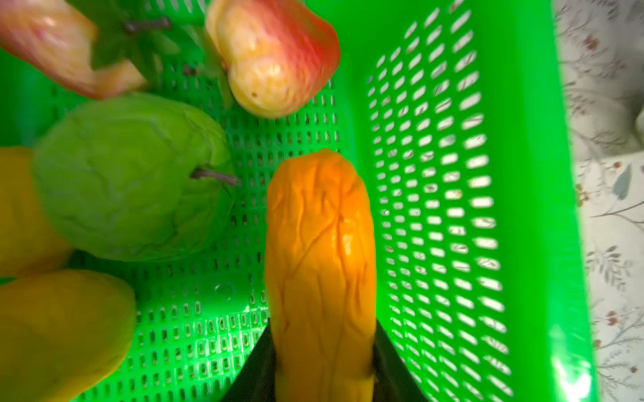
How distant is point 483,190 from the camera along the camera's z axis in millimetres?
84

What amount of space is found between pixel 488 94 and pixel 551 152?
1.03 inches

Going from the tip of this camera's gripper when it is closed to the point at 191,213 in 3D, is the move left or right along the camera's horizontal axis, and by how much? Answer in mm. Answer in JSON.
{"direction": "left", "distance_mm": 52}

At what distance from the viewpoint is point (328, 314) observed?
0.219 feet

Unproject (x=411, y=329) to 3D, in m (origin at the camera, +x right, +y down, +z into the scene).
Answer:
(0.052, 0.070, 0.132)

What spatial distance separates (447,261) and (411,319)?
0.047 metres

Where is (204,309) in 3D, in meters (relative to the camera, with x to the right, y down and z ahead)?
(-0.073, 0.063, 0.140)

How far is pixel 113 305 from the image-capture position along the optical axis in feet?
0.353

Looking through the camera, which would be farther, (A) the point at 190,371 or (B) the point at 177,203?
(A) the point at 190,371

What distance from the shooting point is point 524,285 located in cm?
7.5

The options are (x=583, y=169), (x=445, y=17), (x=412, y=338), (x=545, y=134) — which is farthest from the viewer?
(x=583, y=169)

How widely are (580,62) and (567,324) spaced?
244 mm

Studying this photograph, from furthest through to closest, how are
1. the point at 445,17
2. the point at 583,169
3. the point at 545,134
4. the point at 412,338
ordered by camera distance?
the point at 583,169
the point at 412,338
the point at 445,17
the point at 545,134

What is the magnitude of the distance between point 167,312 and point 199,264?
3.2 centimetres

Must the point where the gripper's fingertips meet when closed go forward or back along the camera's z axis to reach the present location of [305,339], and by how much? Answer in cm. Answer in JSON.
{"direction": "back", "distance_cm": 2.6}

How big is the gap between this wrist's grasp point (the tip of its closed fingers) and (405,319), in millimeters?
67

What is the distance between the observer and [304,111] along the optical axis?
0.500 ft

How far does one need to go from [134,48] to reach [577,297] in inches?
7.61

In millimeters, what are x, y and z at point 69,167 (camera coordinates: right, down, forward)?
(-79, -10, 70)

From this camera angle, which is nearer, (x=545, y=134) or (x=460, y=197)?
(x=545, y=134)

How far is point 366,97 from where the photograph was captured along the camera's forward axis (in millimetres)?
146

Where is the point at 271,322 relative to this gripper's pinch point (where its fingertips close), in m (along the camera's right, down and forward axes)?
(-0.016, -0.014, -0.020)

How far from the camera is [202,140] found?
92 mm

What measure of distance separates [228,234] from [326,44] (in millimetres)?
119

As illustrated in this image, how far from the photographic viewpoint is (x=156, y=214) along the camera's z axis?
80 millimetres

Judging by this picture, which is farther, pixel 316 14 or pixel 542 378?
pixel 316 14

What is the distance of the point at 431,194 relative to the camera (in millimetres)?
108
